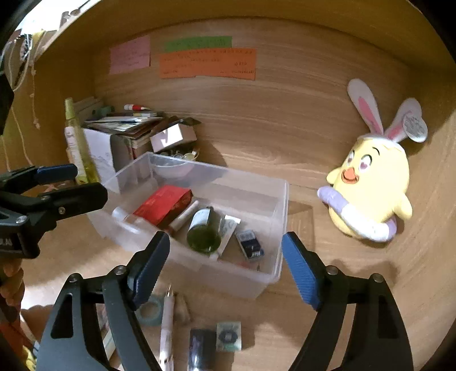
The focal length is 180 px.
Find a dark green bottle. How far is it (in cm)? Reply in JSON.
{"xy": [203, 235], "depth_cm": 20.0}
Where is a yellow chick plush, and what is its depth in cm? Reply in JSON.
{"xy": [364, 197], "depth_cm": 19.3}
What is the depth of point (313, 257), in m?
0.080
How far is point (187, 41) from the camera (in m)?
0.260
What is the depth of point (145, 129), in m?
0.315
